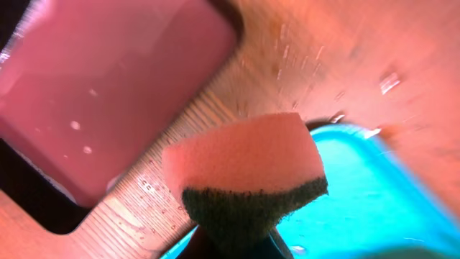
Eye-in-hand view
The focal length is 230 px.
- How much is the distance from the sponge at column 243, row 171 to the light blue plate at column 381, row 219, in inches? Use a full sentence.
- The actual distance between the sponge at column 243, row 171 and the light blue plate at column 381, row 219 is close to 8.7in.
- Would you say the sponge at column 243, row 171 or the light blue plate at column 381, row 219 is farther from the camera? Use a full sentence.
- Looking at the sponge at column 243, row 171 and the light blue plate at column 381, row 219, the one further back is the light blue plate.
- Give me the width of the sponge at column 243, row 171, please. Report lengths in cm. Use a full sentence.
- To grasp the sponge at column 243, row 171, the gripper must open about 4.6cm.
